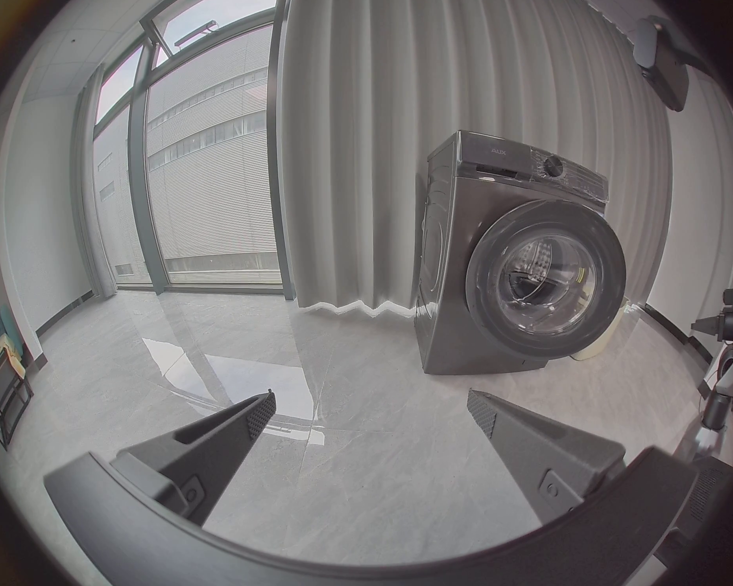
Input: How much more remote from the camera is point x=196, y=375 than point x=506, y=311?
Output: 98 mm
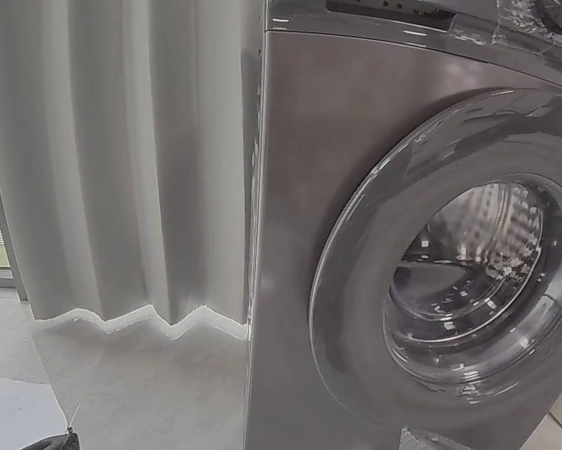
Input: How much more remote from the camera is point x=43, y=112 than point x=411, y=47?
Output: 453 mm
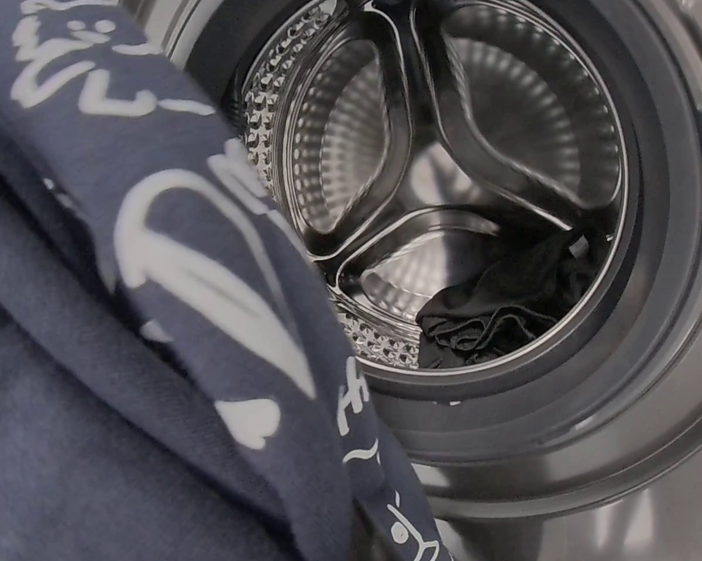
Input: How much more remote from the camera is point x=378, y=62 than point x=580, y=318?
Output: 194 mm
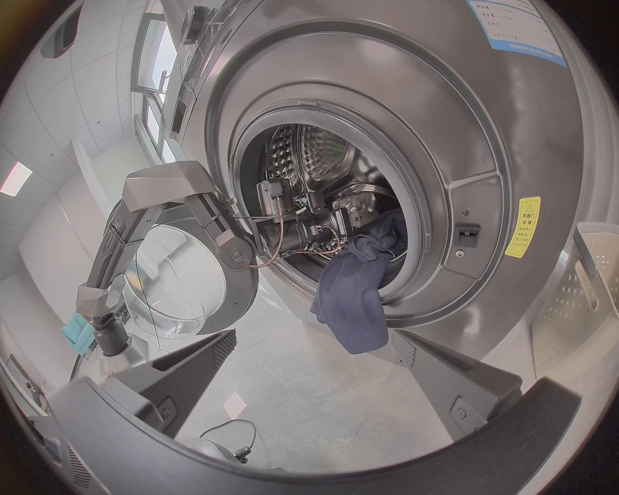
Input: How much more remote from the camera is point x=421, y=228 than point x=436, y=140?
Output: 47 mm
